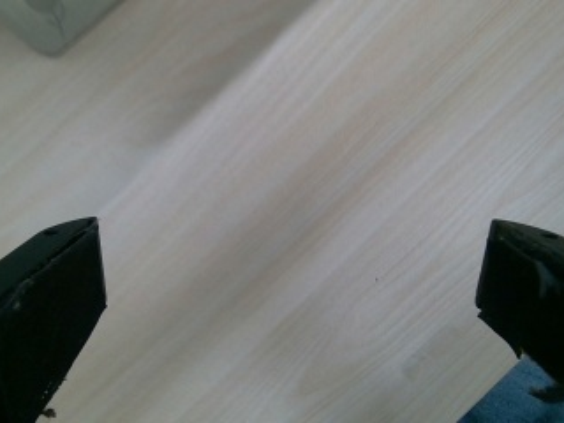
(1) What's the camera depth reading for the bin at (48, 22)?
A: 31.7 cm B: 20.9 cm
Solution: B
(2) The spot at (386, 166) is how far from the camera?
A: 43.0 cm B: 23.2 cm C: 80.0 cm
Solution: B
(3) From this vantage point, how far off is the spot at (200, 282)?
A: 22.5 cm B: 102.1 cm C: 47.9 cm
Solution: A
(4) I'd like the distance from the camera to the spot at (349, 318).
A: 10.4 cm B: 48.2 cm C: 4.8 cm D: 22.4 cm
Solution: D
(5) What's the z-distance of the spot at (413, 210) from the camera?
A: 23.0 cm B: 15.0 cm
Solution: A
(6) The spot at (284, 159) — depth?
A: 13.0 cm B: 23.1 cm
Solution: B
